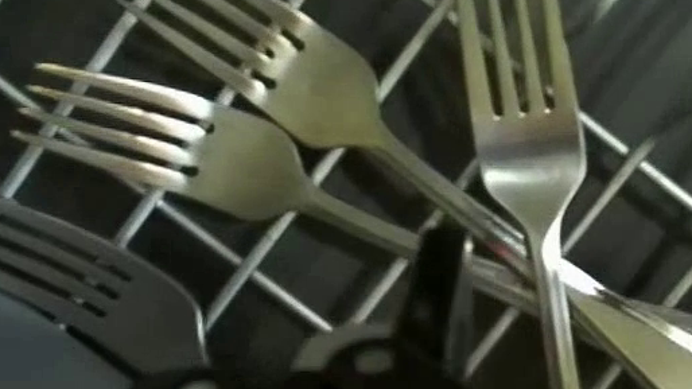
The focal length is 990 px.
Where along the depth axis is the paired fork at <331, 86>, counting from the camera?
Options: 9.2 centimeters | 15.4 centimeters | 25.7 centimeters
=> 25.7 centimeters
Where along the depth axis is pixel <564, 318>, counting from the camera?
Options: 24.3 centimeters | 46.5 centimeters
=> 24.3 centimeters
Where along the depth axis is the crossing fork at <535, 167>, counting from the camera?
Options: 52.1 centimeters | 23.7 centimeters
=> 23.7 centimeters
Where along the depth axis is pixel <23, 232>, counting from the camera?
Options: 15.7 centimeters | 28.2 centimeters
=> 28.2 centimeters
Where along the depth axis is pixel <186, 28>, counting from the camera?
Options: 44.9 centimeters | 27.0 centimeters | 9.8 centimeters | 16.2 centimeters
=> 27.0 centimeters
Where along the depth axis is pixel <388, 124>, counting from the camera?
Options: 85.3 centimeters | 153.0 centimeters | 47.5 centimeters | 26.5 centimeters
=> 26.5 centimeters
